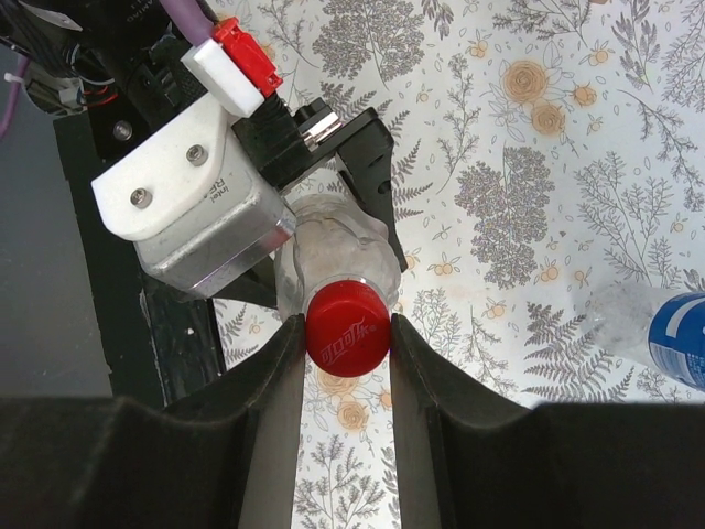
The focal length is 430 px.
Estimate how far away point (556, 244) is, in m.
0.397
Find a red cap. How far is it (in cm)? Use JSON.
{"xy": [348, 327], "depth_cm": 14.2}
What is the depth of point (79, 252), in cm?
44.4
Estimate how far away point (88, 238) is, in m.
0.443
